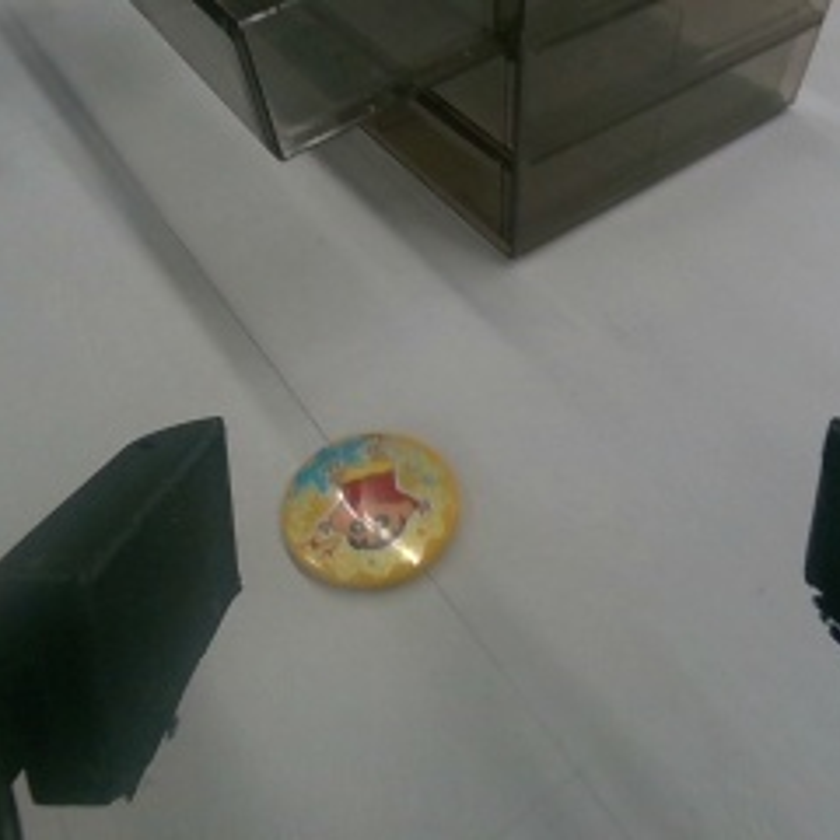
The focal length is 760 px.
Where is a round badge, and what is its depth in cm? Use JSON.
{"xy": [369, 516], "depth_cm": 18.6}
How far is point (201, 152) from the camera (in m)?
0.283
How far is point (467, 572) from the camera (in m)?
0.183
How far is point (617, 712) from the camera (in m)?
0.163
